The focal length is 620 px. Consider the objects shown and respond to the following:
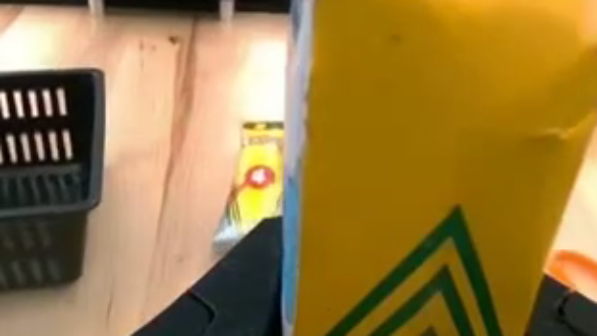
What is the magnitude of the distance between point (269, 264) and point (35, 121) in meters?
0.26

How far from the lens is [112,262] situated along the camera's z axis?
283mm

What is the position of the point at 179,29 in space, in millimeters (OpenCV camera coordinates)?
(-95, -110, 492)

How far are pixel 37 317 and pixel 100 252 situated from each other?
0.139 feet

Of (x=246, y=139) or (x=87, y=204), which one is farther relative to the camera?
(x=246, y=139)

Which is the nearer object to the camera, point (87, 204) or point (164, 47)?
point (87, 204)

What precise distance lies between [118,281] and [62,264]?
2.5 cm

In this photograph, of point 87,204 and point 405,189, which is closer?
point 405,189

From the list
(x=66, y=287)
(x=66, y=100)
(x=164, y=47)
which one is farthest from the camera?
(x=164, y=47)

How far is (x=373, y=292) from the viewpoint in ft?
0.19

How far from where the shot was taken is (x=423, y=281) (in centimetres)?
5.8

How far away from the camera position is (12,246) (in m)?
0.25

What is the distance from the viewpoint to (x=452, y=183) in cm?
5.3

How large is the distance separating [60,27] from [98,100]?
9.14 inches

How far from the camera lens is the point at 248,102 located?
0.41 metres

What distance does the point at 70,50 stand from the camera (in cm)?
44.8

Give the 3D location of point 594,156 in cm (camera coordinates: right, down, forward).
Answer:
(18.4, -0.7, 38.4)

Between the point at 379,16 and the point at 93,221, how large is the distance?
0.920 feet

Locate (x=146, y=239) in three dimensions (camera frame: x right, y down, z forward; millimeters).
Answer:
(-72, 33, 296)

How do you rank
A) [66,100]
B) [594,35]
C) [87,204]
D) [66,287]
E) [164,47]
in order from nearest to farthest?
[594,35], [87,204], [66,287], [66,100], [164,47]

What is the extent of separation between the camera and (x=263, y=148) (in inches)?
12.30

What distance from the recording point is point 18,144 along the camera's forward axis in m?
0.31
